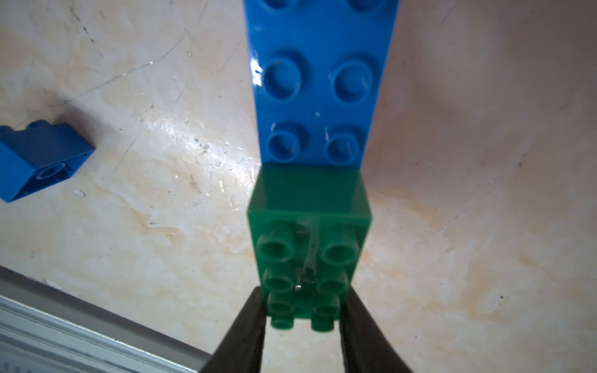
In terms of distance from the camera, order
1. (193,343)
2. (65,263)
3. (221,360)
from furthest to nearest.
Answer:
(193,343), (65,263), (221,360)

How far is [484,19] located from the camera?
0.328ft

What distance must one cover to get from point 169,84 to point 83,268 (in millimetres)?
164

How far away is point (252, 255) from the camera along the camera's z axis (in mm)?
160

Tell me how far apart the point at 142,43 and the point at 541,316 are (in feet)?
1.130

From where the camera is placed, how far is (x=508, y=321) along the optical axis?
7.18 inches

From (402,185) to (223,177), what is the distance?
0.379 ft

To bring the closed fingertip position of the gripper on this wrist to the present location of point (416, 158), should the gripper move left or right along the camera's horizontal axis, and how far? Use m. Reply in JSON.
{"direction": "right", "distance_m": 0.070}

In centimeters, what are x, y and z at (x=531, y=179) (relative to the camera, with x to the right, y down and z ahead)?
(14.5, -0.2, 13.1)

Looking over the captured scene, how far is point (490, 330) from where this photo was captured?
187 mm

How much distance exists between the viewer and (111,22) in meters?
0.104

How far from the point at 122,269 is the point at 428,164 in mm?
239

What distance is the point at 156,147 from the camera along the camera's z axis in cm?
12.9

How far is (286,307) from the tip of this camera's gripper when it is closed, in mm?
19

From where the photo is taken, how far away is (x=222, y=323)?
0.193 m

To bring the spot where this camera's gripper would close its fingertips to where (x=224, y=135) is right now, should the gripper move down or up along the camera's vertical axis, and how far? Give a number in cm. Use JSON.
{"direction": "up", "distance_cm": 7.7}

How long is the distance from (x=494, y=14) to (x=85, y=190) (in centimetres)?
25.5

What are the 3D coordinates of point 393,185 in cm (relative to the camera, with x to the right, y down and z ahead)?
(6.0, 0.1, 13.5)

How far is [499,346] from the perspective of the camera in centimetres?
19.6

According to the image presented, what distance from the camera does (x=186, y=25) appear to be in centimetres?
10.4

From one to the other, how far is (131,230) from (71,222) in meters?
0.042

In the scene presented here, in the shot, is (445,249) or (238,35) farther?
(445,249)

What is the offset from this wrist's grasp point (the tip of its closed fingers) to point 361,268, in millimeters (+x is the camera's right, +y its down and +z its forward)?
(47, 11, 68)

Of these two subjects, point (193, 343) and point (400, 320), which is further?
point (193, 343)

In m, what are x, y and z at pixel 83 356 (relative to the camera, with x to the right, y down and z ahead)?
(-0.223, 0.166, 0.214)

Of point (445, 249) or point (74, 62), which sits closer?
point (74, 62)

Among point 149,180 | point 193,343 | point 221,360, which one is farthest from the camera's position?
point 193,343
